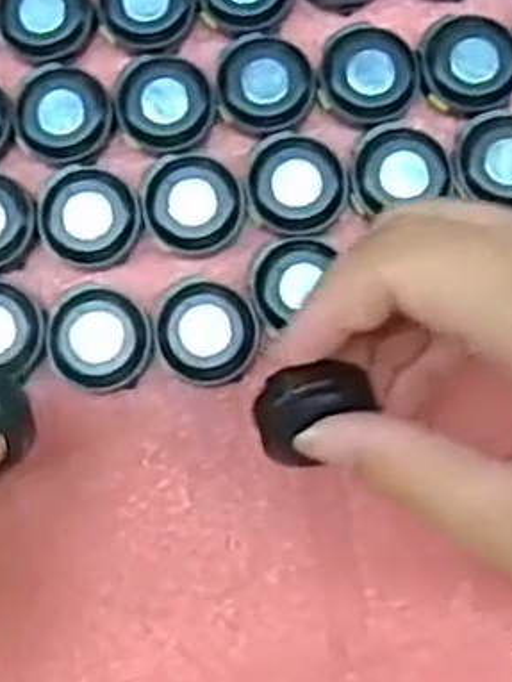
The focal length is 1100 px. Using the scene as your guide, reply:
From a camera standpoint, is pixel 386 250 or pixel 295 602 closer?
pixel 386 250

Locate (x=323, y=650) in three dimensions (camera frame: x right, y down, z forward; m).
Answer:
(0.018, 0.084, 0.314)

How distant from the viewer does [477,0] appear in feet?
1.085

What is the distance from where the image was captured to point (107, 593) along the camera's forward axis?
313mm

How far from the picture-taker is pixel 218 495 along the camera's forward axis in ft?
1.047

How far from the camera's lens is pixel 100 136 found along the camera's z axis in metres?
0.318

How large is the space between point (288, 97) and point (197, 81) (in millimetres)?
27

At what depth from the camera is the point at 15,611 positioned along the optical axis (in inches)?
12.37

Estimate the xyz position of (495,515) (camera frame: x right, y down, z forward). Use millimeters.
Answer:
(48, 35, 232)

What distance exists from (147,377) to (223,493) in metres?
0.039

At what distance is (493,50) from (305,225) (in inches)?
2.99

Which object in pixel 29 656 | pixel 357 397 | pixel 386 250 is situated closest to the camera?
pixel 386 250

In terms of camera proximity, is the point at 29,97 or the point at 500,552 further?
the point at 29,97

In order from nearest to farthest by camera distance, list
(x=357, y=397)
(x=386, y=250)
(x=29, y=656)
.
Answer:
(x=386, y=250) → (x=357, y=397) → (x=29, y=656)

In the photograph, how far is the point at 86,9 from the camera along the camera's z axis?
32.2 centimetres

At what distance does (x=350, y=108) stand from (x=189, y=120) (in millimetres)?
48

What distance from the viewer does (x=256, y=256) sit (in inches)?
12.44

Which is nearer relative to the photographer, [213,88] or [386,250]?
[386,250]

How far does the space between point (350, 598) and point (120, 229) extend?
0.121 metres

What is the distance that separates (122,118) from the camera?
0.318 metres

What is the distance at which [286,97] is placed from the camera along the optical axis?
0.317 metres

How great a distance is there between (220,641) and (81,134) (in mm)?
148

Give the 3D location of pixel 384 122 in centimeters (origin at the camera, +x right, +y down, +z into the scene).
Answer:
(3.8, -6.5, 32.1)
